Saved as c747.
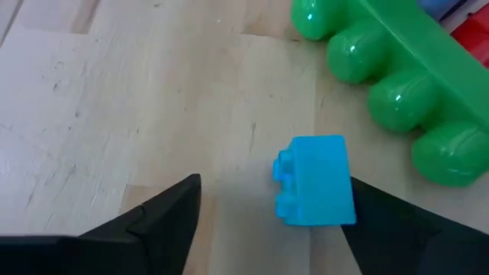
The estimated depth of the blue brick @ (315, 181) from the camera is 3.4 inches.
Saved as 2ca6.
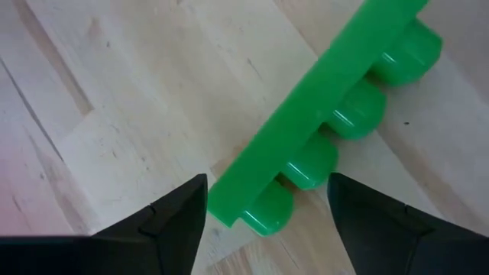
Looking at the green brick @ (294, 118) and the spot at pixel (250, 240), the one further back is the spot at pixel (250, 240).
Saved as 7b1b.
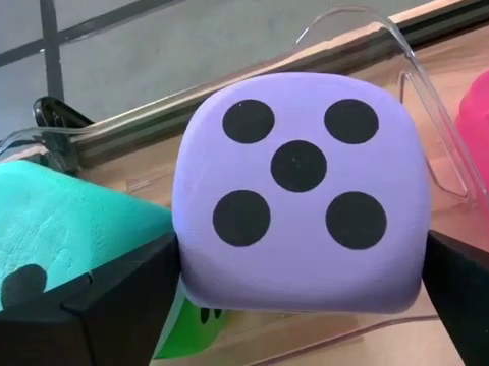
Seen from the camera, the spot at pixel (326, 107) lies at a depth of 4.0 inches.
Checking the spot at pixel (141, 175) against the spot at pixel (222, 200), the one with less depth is the spot at pixel (222, 200).
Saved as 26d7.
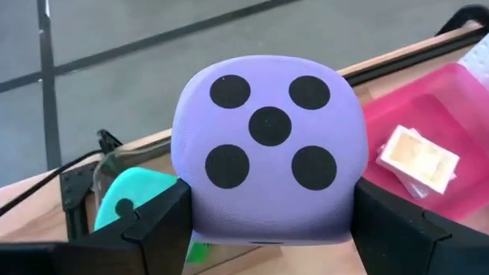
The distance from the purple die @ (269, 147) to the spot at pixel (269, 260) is 12.4 inches.
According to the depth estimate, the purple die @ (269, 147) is 3.9 inches from the camera.
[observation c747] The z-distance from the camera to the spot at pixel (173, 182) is 4.6 inches.
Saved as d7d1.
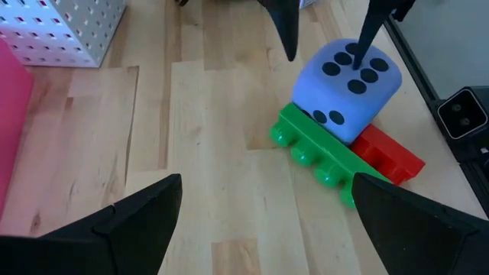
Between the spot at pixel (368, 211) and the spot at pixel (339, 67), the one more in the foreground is the spot at pixel (368, 211).
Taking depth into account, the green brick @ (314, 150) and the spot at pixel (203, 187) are 4.8 inches apart.
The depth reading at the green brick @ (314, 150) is 9.9 inches.
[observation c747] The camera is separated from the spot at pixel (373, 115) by 4.8 inches.
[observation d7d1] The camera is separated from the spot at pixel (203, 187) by 10.2 inches.
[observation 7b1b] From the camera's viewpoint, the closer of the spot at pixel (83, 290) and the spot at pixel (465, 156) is the spot at pixel (83, 290).
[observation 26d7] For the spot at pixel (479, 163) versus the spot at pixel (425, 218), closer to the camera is the spot at pixel (425, 218).
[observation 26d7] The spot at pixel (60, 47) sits 66.7 inches from the camera.
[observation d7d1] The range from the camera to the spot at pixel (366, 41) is 8.3 inches.
